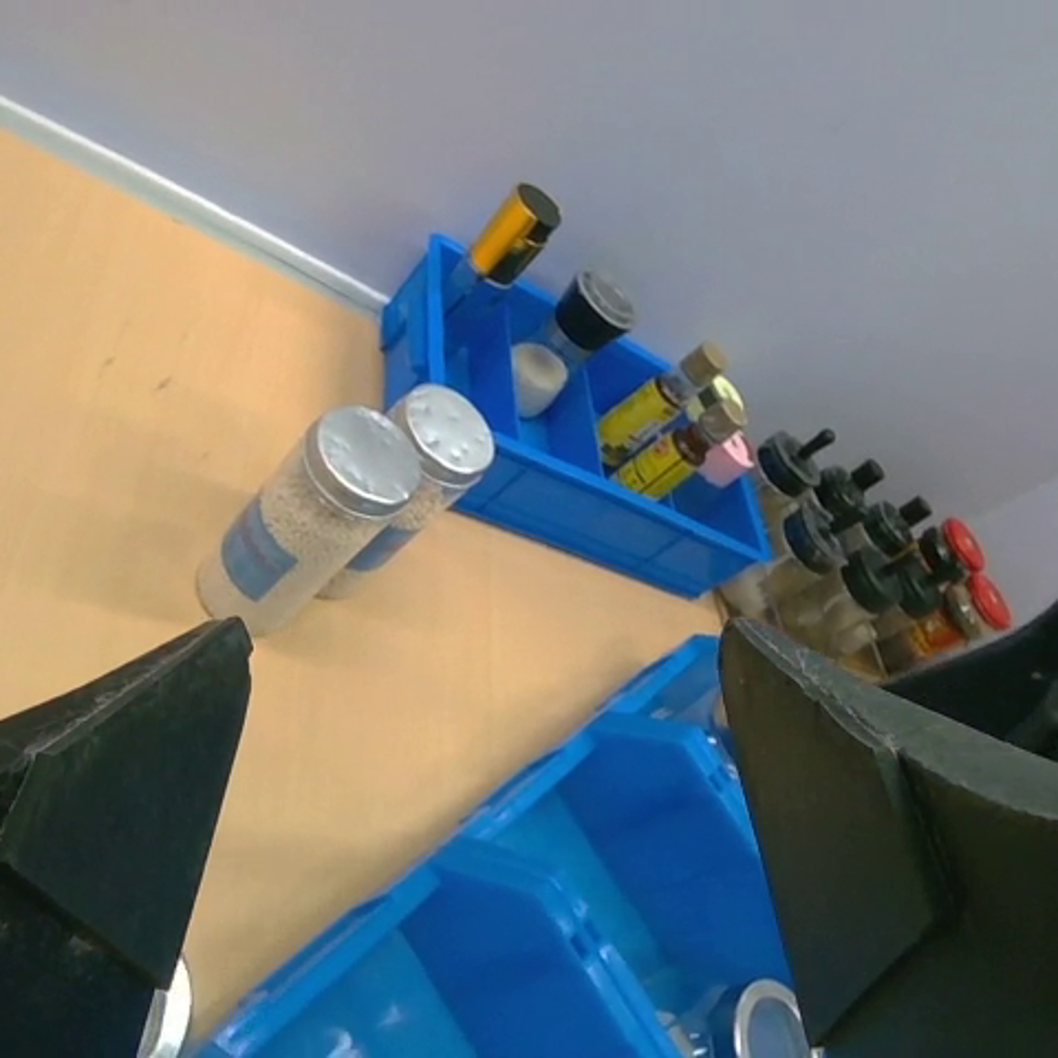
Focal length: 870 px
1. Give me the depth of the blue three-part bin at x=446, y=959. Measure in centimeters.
44.0 cm
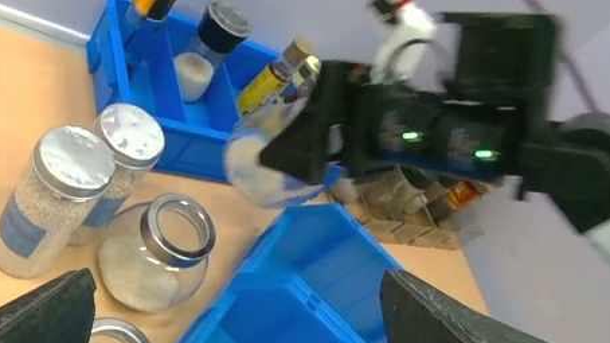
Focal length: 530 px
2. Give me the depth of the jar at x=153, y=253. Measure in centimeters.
45.1 cm
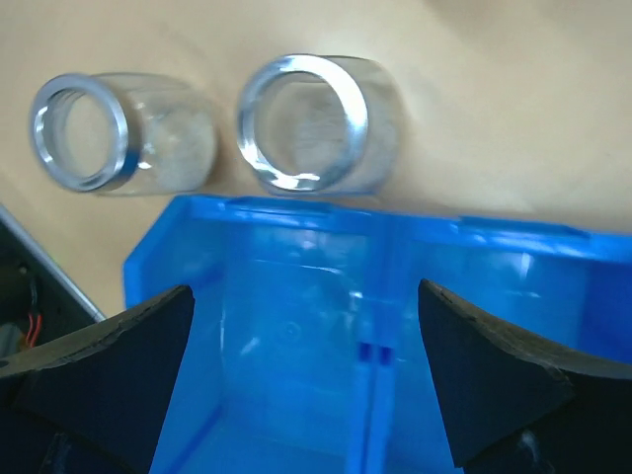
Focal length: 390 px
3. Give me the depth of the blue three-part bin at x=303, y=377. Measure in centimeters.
33.8 cm
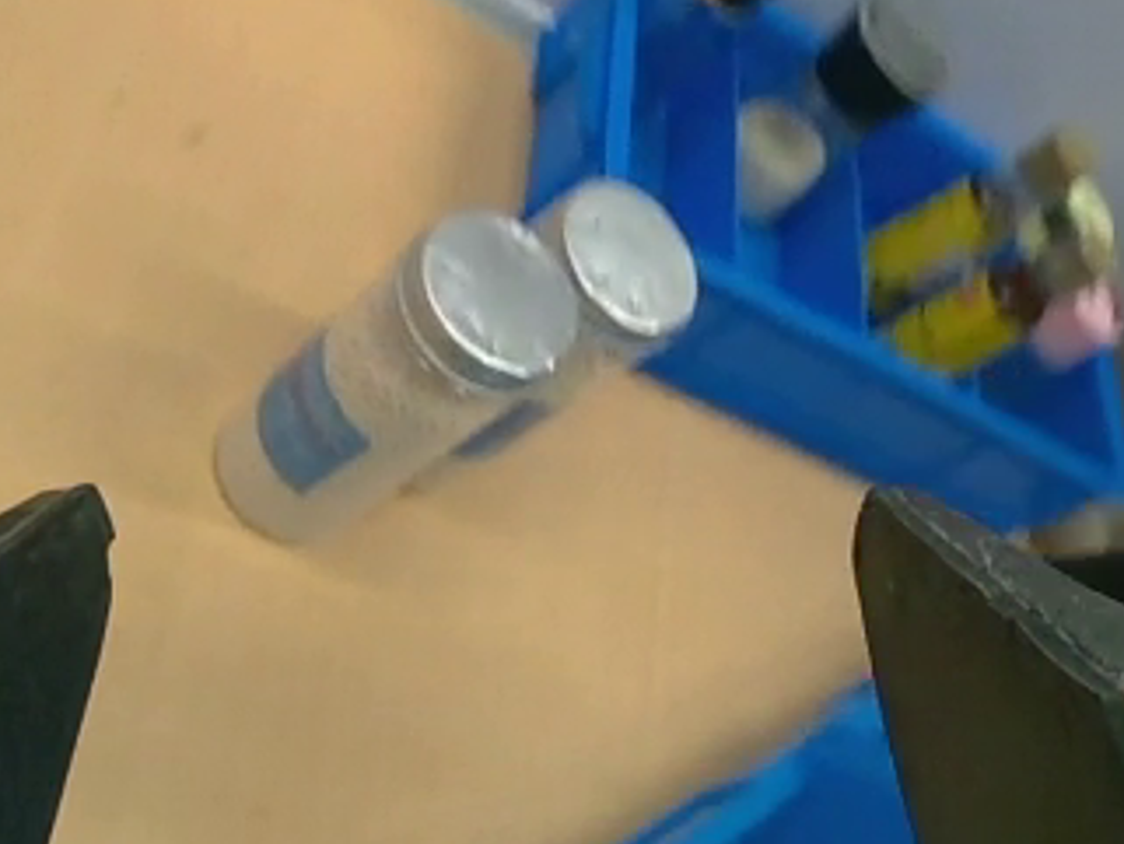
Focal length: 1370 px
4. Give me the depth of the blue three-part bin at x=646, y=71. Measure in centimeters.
67.0 cm
